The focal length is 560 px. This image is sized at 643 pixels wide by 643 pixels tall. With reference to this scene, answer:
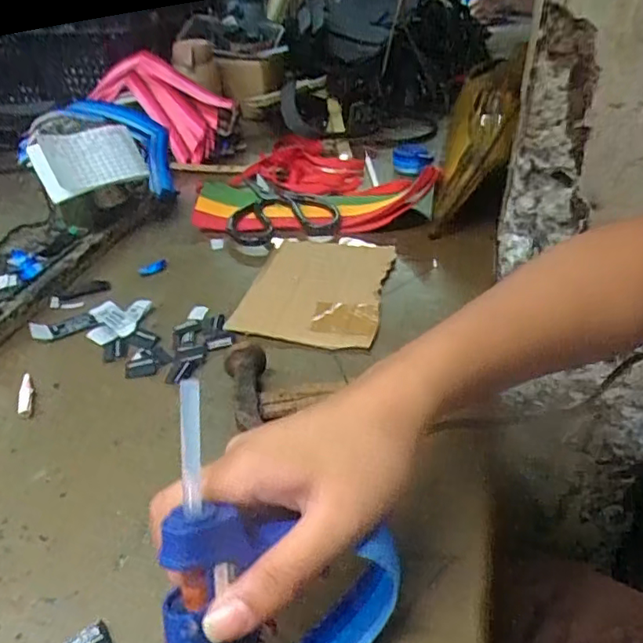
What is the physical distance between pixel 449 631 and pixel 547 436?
0.390 metres

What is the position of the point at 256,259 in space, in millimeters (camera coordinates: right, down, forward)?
(-70, -66, 602)

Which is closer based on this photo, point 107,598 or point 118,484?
point 107,598

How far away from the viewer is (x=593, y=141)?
43.5 cm

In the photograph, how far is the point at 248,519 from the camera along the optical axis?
0.230 metres

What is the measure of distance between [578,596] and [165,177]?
68.3cm

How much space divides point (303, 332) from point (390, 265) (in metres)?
0.132

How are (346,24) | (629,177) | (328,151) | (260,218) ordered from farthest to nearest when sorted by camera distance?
(346,24)
(328,151)
(260,218)
(629,177)

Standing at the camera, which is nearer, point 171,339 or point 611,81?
point 611,81

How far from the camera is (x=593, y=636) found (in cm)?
41.0

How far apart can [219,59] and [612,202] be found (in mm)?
763

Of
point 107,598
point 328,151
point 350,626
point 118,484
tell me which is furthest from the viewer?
point 328,151

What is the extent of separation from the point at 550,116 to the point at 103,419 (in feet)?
1.358

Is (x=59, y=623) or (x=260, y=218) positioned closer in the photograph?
(x=59, y=623)

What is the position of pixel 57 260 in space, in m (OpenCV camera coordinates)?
(-0.267, -0.062, 0.567)

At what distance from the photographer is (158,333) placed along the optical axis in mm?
495

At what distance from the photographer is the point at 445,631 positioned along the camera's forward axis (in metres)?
0.283

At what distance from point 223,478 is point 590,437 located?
519 mm

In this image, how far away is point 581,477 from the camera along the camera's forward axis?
652 millimetres

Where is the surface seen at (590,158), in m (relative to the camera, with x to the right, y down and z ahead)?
(0.213, -0.129, 0.444)

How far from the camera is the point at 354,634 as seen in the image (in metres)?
0.264

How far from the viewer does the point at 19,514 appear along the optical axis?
0.342m

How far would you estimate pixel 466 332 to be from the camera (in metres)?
0.270
